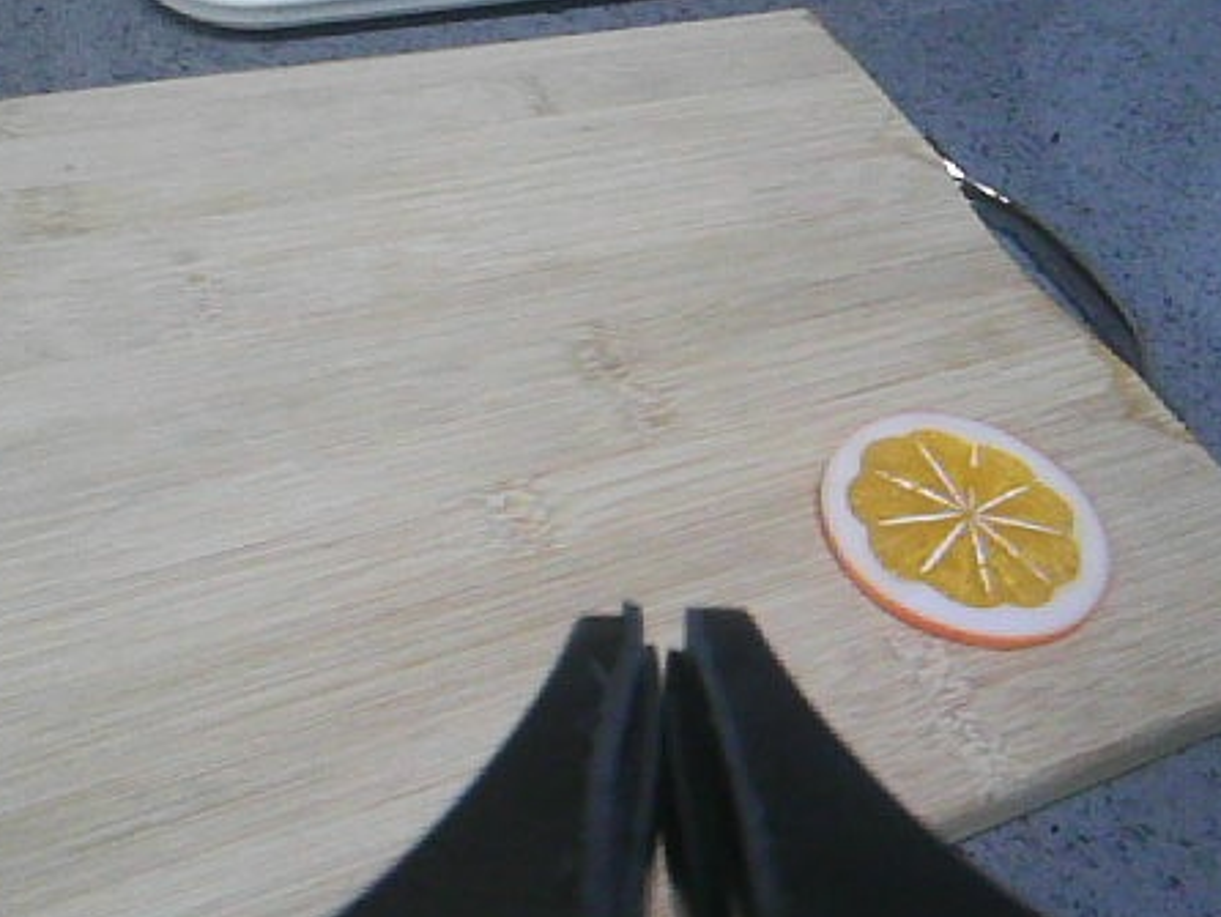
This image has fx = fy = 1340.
Measured across, the orange located at (x=954, y=524) comes to 5.8 centimeters.
The Euclidean distance from the wooden cutting board located at (x=236, y=414) to the orange located at (x=954, y=524) measures 14.5 centimeters.
The orange located at (x=954, y=524) sits 26.9 centimeters from the camera.
Measured from the camera, the wooden cutting board is 26.9 centimeters away.
